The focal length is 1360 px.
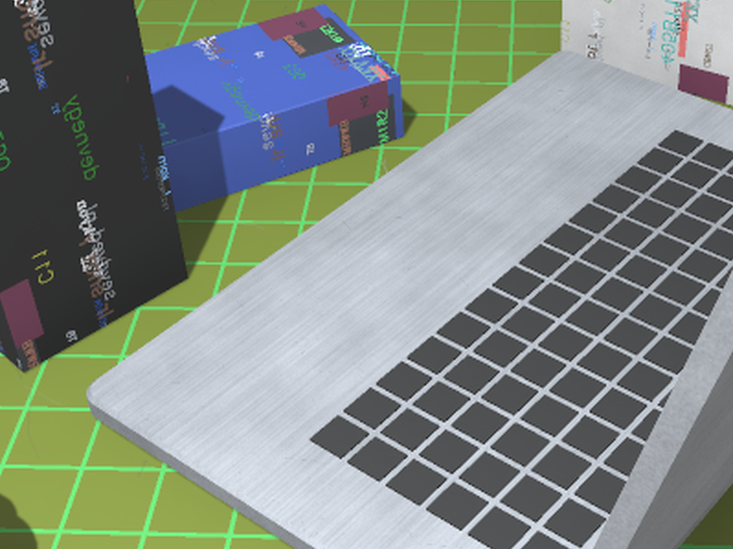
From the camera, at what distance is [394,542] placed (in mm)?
477

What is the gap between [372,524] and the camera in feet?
1.590

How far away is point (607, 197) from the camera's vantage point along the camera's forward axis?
0.624 meters

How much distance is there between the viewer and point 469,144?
26.26 inches

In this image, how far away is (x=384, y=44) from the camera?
770 millimetres

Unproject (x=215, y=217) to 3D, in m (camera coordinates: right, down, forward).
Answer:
(-0.071, -0.027, 0.654)

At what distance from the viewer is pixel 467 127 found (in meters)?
0.678

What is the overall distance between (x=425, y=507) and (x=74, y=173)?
193mm

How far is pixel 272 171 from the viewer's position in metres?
0.670

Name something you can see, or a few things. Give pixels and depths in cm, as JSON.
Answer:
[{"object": "laptop", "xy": [570, 316], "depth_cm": 56.2}]

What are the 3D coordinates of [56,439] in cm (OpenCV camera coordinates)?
(-12.2, 6.5, 54.6)

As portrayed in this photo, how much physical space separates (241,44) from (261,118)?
70 millimetres

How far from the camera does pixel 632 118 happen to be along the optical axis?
67.6cm
